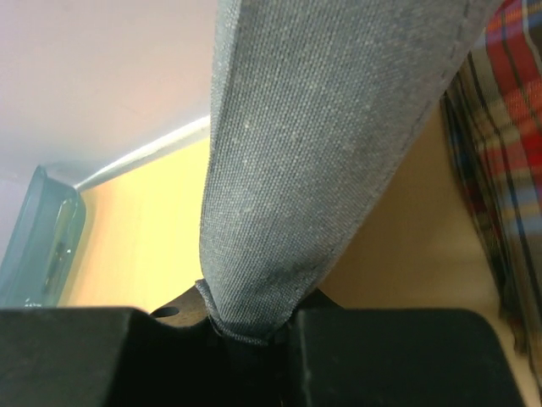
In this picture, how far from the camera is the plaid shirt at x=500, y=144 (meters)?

0.164 meters

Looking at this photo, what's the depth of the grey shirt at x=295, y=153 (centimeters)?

6.0 centimeters

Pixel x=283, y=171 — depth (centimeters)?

6.2 centimeters

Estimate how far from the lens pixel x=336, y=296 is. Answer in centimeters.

23.0 centimeters

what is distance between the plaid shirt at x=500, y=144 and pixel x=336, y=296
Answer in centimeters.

13.3 centimeters

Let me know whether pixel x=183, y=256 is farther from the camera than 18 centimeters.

Yes

